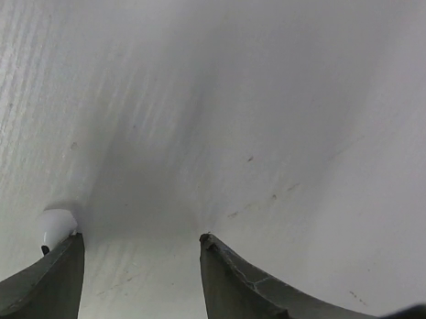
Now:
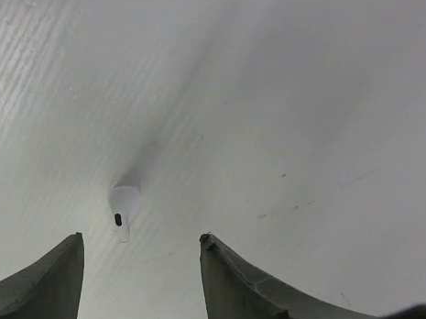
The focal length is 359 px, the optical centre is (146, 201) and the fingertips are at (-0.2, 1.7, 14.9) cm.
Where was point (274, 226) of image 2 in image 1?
[251, 225]
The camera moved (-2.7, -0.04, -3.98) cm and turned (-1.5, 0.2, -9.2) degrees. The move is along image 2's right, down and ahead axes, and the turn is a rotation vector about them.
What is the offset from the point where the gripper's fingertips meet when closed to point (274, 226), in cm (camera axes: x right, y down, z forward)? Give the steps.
Match in image 1: (251, 225)
Lens distortion: small
Corrected for the turn = (251, 225) rotated by (1.5, -0.2, 9.2) degrees = (245, 232)
Disparity in x = 245 - 274 = -29 px
Pixels from centre = 245 - 146 = 99 px
Depth = (focal length · move right - pixels from centre · move ahead) / disparity = (359 · (-2.7) - 99 · (-3.98)) / (-29) = (-969.3 - (-394.02)) / (-29) = -575.28 / (-29) = 19.8 cm
Right of the camera = (x - centre x) · depth / focal length = (274 - 146) · 19.8 / 359 = 7.1 cm
Down from the camera = (y - centre y) · depth / focal length = (226 - 201) · 19.8 / 359 = 1.4 cm
Offset = (right, down, depth) - fingertips = (7.1, 1.4, 19.8) - (-0.2, 1.7, 14.9) = (7.3, -0.3, 4.9) cm
Between the fingers? no
